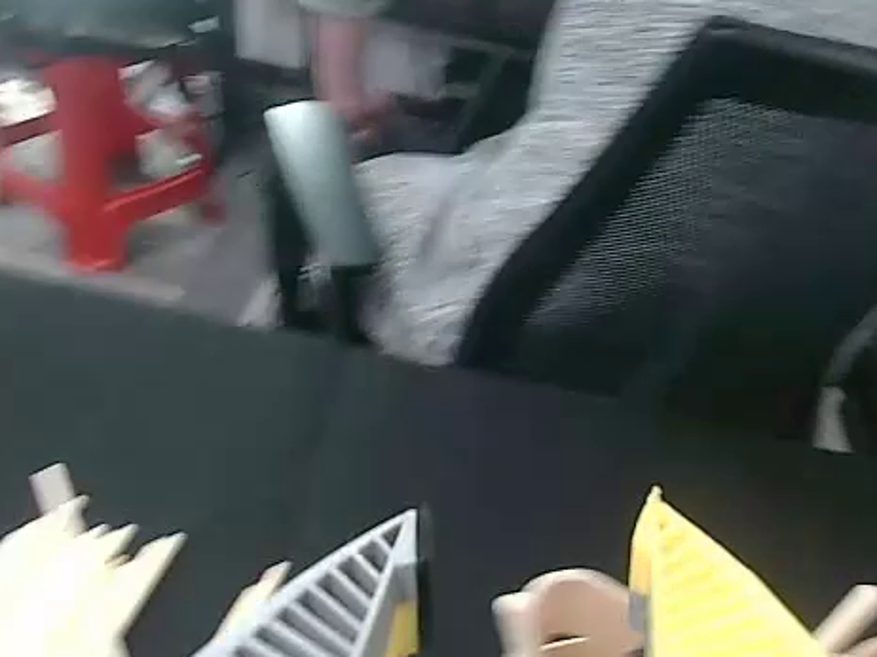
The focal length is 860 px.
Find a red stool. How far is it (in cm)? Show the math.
Pixel: (78, 202)
Edge pixels: (0, 205), (193, 112)
Apparent size = √((193 - 0)² + (205 - 112)²) = 214 px
Actual size ≈ 39.4 cm
Depth = focal length · actual size / apparent size = 860 · 39.4 / 214 = 158.3 cm
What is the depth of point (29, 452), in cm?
41.6
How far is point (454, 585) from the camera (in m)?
0.405
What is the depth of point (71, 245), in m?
1.521
